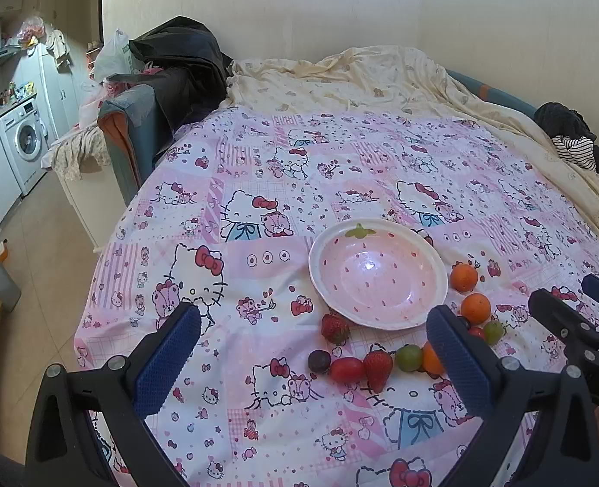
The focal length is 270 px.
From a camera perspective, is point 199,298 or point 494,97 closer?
point 199,298

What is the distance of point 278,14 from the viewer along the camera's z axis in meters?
1.109

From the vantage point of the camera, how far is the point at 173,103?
0.630 metres

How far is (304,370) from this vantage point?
0.261 m

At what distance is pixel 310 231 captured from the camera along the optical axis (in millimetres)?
400

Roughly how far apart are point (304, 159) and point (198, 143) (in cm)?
23.5

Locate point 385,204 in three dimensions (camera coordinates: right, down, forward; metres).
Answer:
(0.154, -0.070, 0.459)

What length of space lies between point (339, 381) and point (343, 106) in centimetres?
96.8

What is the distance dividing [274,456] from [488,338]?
0.283 m

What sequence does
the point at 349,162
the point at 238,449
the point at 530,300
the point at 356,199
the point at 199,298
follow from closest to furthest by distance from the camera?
the point at 530,300 → the point at 238,449 → the point at 199,298 → the point at 356,199 → the point at 349,162

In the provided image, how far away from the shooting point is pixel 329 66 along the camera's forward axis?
1.214m

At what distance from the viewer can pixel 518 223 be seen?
1.364 ft

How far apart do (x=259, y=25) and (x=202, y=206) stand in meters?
1.395

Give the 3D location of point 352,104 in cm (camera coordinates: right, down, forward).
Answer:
(20.8, -55.4, 94.6)

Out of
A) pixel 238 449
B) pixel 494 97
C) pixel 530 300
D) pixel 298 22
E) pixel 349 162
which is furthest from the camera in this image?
pixel 298 22

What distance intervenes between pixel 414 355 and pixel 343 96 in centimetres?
108.3

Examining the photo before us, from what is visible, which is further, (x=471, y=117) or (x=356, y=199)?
(x=471, y=117)

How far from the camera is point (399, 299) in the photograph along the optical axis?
341 millimetres

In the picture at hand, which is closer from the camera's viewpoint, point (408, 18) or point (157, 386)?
point (157, 386)

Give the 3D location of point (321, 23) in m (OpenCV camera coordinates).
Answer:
(0.112, -1.302, 1.181)

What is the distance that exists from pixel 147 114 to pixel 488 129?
1.137m

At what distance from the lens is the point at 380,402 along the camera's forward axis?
227mm

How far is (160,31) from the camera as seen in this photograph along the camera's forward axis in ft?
2.839
